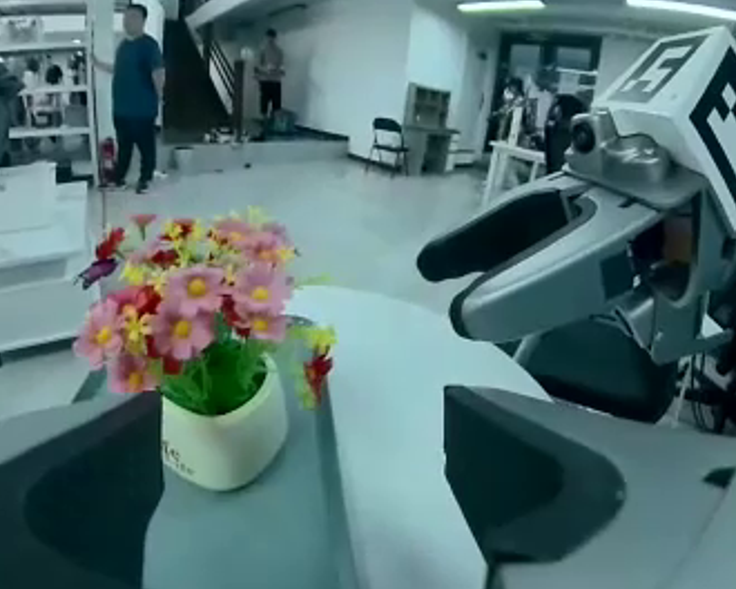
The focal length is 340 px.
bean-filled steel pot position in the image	not in this picture
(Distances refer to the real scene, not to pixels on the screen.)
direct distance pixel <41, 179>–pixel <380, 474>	1.465 m
